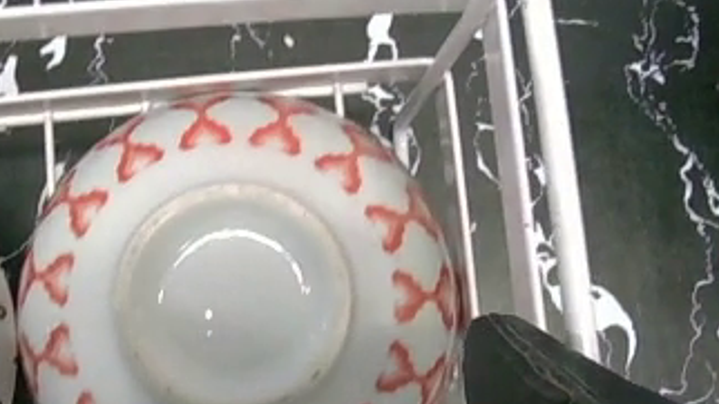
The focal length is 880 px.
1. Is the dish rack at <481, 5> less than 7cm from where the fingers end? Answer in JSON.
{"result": false}
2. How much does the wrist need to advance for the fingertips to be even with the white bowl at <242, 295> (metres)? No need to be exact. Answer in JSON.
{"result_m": 0.02}
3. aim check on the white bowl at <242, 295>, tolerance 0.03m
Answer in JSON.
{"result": true}
